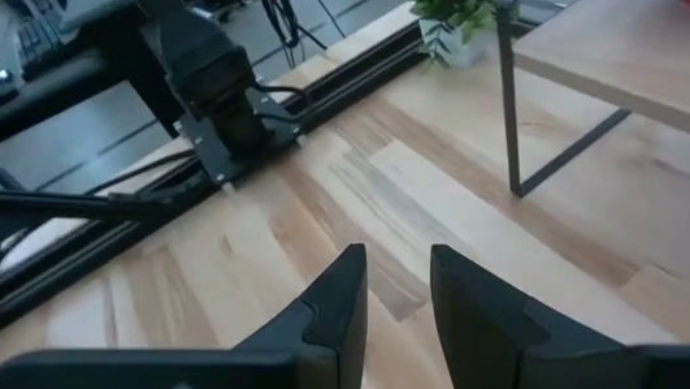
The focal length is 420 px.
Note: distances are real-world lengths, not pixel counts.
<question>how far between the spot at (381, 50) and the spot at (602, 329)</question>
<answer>17.8 inches</answer>
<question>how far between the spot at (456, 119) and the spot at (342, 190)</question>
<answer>6.0 inches</answer>
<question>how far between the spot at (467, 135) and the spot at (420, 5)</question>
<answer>6.6 inches</answer>
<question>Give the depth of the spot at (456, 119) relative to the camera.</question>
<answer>18.6 inches</answer>
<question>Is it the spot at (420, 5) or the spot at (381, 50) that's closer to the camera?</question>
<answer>The spot at (420, 5)</answer>
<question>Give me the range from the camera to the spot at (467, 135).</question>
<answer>17.7 inches</answer>
